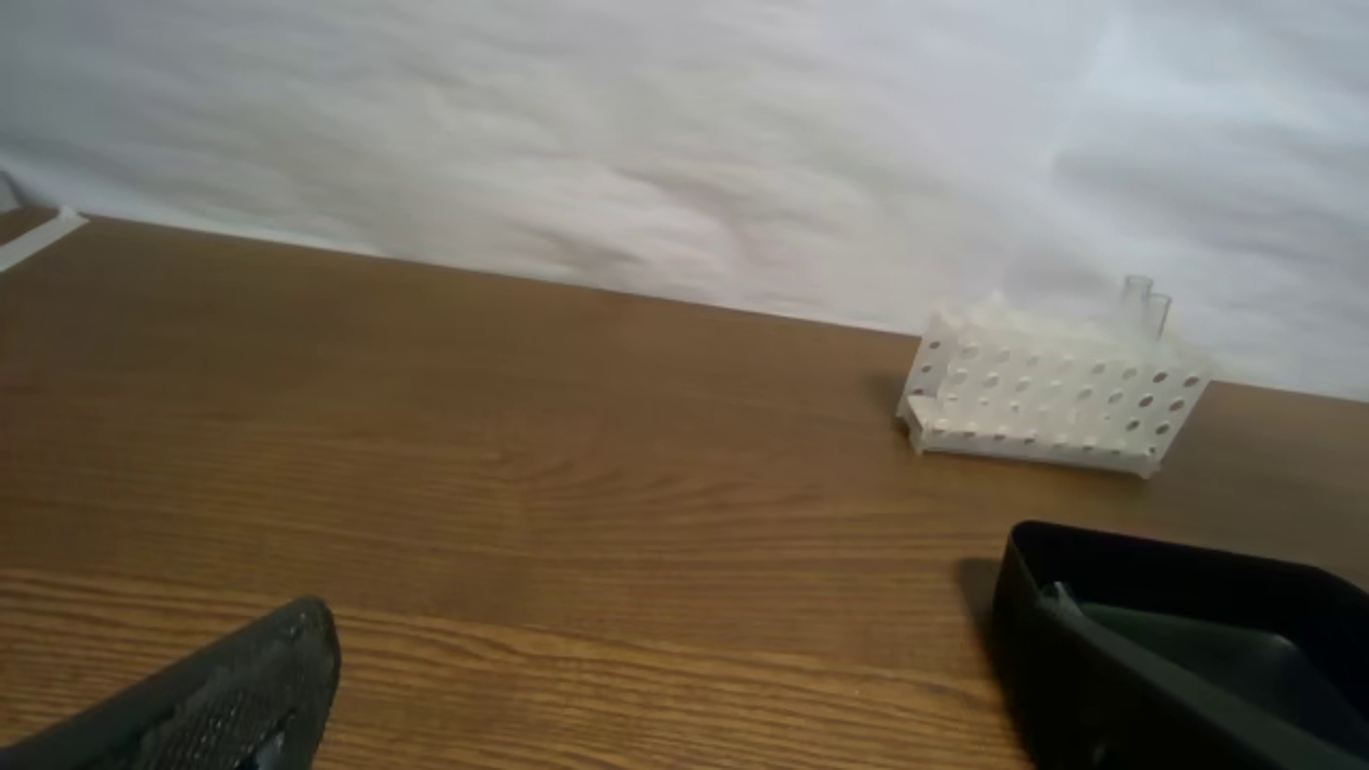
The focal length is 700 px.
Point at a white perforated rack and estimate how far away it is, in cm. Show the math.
Position in the image: (1038, 388)
Endpoints: (918, 354), (1205, 385)
Size in pixels = sqrt((1205 - 918)**2 + (385 - 354)**2) = 289 px
Actual size ~ 18.7 cm
Distance = focal length * actual size / size in pixels = 700 * 18.7 / 289 = 45.3 cm
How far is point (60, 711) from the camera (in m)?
0.25
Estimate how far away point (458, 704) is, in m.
0.27
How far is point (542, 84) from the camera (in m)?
0.56
